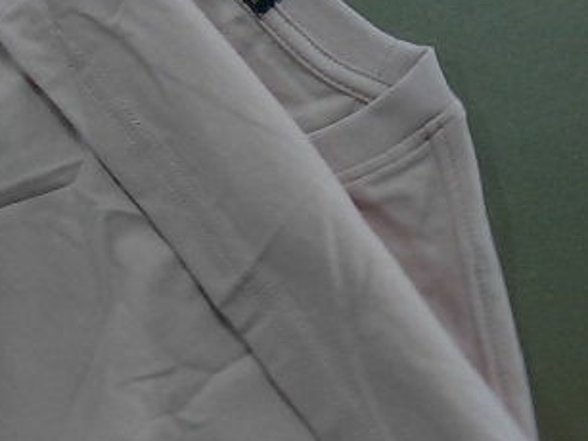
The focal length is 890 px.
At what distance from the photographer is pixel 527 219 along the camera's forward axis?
280 mm

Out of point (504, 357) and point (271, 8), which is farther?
point (271, 8)

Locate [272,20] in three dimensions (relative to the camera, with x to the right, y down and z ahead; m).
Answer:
(-0.007, -0.069, 0.301)

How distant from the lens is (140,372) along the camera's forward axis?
29.0cm

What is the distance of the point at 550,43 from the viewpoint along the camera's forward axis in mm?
285

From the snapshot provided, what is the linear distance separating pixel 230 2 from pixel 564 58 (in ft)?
0.368

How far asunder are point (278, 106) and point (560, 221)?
9.6 centimetres

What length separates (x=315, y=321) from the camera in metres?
0.275

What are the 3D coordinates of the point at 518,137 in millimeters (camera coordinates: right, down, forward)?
(71, -27, 283)

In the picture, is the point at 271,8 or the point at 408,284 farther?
the point at 271,8

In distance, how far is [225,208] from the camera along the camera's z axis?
11.23 inches

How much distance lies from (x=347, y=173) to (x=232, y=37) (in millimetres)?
62

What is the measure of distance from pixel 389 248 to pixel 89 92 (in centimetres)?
11.5

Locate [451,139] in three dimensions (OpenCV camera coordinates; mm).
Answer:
(51, -26, 287)

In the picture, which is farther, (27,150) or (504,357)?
(27,150)

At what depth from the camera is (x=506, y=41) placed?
0.942ft

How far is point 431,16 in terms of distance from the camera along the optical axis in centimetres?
29.2

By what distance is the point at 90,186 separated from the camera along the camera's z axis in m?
0.299

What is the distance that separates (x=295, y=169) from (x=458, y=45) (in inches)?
2.67

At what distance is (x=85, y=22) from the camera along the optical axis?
0.299m

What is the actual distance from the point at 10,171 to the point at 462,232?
156 millimetres
